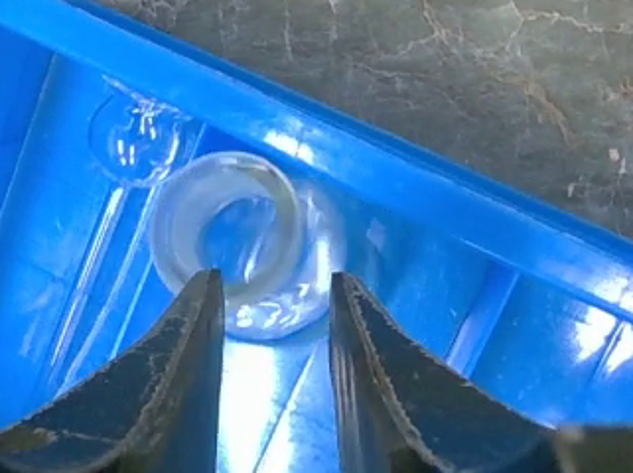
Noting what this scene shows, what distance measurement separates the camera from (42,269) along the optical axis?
271 millimetres

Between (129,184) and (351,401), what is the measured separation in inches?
6.83

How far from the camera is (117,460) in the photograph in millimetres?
64

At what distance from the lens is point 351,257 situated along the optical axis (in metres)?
0.244

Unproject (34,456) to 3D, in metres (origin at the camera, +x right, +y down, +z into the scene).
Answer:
(-0.025, 0.019, 0.069)

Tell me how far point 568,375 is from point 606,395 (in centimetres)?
1.2

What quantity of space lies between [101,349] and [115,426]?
20.1cm

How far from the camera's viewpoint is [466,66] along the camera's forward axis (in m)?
0.233

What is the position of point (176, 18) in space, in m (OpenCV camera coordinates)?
(-0.047, -0.072, 0.251)

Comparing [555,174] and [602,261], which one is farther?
[555,174]

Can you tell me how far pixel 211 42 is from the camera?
0.249m

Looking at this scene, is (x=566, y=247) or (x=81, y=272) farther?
(x=81, y=272)

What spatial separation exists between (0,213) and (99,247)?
3.7 centimetres

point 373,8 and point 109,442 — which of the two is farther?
point 373,8

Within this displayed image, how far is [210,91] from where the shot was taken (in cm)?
16.3

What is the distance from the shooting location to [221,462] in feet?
0.875

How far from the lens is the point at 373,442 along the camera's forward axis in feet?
0.269

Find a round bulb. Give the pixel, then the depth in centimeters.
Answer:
[135,135], 25.3 centimeters

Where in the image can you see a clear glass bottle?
(233, 237)
